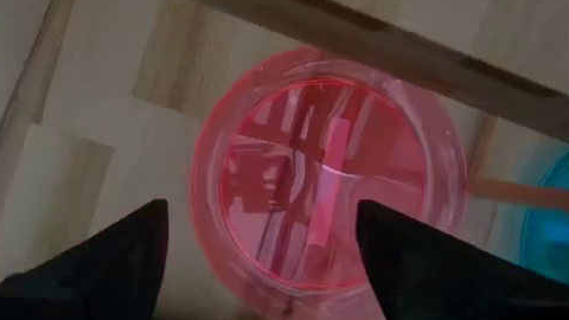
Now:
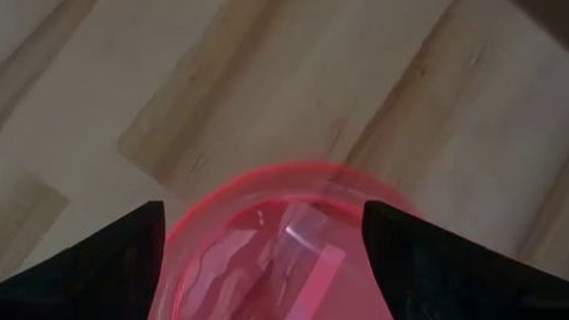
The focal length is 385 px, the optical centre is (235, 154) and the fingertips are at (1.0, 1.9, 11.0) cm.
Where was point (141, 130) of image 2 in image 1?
[149, 77]
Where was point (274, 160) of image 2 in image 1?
[263, 61]
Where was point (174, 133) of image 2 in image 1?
[174, 68]
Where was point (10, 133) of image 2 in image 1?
[52, 110]
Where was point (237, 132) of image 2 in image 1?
[224, 49]
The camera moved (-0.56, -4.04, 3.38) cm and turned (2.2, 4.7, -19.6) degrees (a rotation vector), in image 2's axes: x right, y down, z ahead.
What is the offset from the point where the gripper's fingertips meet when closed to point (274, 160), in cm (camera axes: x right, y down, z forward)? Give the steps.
In image 1: (263, 61)
Lens distortion: small
With the camera's turn undone = (263, 61) rotated by (-2.2, -4.7, 19.6) degrees = (259, 86)
Shift in y = 86 - 160 = -74 px
Pixels from centre = 86 - 154 = -68 px
Depth = (focal length * move down - pixels from centre * move ahead) / shift = (385 * (-4.04) - (-68) * 3.38) / (-74) = (-1555.4 - (-229.84)) / (-74) = -1325.56 / (-74) = 17.9 cm
Right of the camera = (x - centre x) * depth / focal length = (274 - 235) * 17.9 / 385 = 1.8 cm
Down from the camera = (y - centre y) * depth / focal length = (160 - 154) * 17.9 / 385 = 0.3 cm
From the fingertips = (right, down, depth) - fingertips = (1.8, 0.3, 17.9) - (1.0, 1.9, 11.0) = (0.8, -1.6, 6.9) cm
If I closed now, would that point be between the fingertips? no
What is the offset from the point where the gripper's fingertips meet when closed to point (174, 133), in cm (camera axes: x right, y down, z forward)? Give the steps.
In image 1: (174, 68)
Lens distortion: small
With the camera's turn undone = (174, 68) rotated by (-2.2, -4.7, 19.6) degrees = (173, 61)
Shift in y = 61 - 133 = -72 px
Pixels from centre = 61 - 154 = -93 px
Depth = (focal length * move down - pixels from centre * move ahead) / shift = (385 * (-4.04) - (-93) * 3.38) / (-72) = (-1555.4 - (-314.34)) / (-72) = -1241.06 / (-72) = 17.2 cm
Right of the camera = (x - centre x) * depth / focal length = (174 - 235) * 17.2 / 385 = -2.7 cm
Down from the camera = (y - centre y) * depth / focal length = (133 - 154) * 17.2 / 385 = -0.9 cm
From the fingertips = (right, down, depth) - fingertips = (-2.7, -0.9, 17.2) - (1.0, 1.9, 11.0) = (-3.7, -2.8, 6.2) cm
If I closed now, would that point be between the fingertips? no
